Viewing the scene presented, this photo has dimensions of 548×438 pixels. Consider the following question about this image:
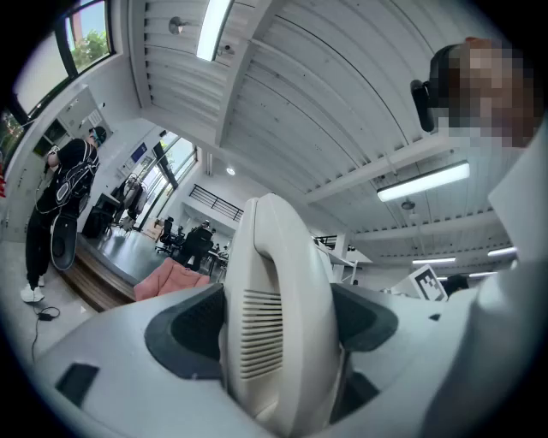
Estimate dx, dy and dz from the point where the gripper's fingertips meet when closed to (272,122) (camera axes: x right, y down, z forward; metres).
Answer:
(-0.041, -1.339, 1.376)

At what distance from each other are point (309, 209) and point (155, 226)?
586.1cm

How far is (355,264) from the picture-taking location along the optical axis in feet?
7.551

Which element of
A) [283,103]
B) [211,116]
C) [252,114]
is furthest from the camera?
[211,116]

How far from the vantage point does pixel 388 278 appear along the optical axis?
12.555ft

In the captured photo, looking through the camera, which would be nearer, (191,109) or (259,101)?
(259,101)

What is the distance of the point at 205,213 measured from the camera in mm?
6924

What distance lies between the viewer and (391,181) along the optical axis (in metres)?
1.482

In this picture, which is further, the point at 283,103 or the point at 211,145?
the point at 211,145

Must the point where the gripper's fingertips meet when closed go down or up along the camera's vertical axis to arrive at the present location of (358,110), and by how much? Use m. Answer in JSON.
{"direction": "up", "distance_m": 1.184}

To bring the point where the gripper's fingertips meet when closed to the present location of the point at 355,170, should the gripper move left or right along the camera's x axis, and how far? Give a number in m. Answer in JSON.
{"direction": "right", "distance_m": 1.161}

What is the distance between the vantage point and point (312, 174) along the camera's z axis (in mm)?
2086

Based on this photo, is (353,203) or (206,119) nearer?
(206,119)

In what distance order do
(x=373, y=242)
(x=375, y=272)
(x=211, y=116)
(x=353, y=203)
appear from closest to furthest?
(x=211, y=116) < (x=353, y=203) < (x=373, y=242) < (x=375, y=272)

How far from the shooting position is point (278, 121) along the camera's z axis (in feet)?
4.756

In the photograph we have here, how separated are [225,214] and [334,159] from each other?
6.945 m

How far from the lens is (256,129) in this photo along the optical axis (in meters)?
1.662

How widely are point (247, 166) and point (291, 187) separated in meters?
0.944

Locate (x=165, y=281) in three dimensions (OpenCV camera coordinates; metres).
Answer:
(-1.321, 0.756, 1.182)

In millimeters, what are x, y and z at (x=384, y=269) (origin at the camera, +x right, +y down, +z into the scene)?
(4477, 2068, 4107)

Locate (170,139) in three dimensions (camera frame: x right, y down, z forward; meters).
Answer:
(-3.563, -2.699, 3.259)

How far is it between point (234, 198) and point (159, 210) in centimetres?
417.8

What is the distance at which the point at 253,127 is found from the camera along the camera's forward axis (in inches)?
65.02

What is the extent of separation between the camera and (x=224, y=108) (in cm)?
126.8

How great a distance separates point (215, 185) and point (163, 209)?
10.930ft

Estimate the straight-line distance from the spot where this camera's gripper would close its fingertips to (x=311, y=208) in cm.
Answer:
265.9

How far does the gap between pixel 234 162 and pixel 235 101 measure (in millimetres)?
1029
